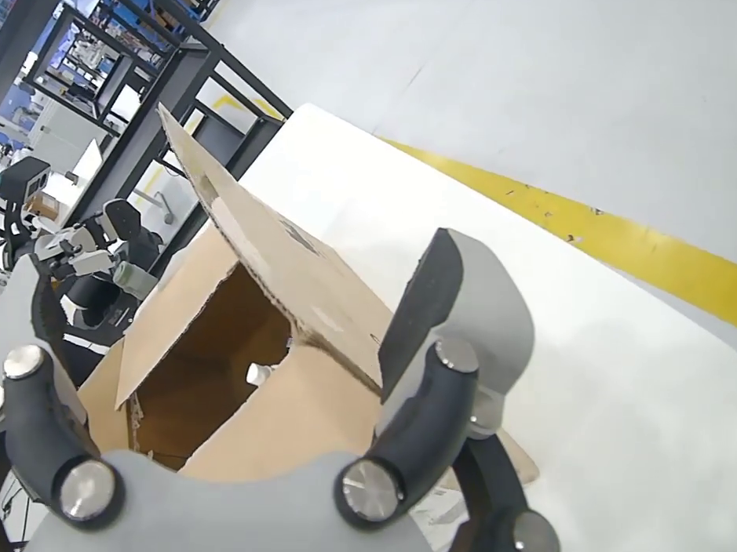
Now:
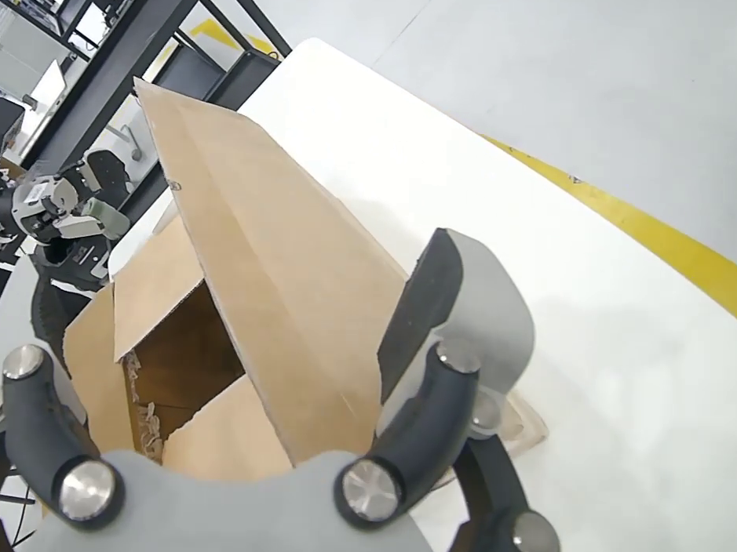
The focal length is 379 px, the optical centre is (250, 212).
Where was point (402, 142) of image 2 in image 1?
[388, 191]
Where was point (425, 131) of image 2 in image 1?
[408, 179]
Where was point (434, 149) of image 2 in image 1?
[417, 195]
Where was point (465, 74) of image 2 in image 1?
[473, 118]
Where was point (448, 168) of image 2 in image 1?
[430, 212]
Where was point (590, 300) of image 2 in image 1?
[568, 332]
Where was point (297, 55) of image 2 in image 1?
[296, 118]
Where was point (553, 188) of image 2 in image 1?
[525, 223]
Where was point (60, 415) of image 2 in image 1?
on the gripper
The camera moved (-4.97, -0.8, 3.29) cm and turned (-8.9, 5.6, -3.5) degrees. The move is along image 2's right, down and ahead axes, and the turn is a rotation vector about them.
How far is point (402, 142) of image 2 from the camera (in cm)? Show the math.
Match in image 1: (388, 191)
Lens distortion: small
With the camera's turn undone = (388, 191) rotated by (8.9, -5.6, 3.5) degrees = (352, 140)
Shift in x = 352 - 402 = -50 px
Pixels from centre = 352 - 250 = 102 px
Depth = (focal length × move right - pixels from centre × move ahead) / shift = (379 × (-4.97) - 102 × 3.29) / (-50) = (-1883.63 - 335.58) / (-50) = -2219.21 / (-50) = 44.4 cm
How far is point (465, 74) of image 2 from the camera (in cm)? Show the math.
Match in image 1: (473, 118)
Lens distortion: too large to triangulate
Estimated depth ≈ 108.7 cm
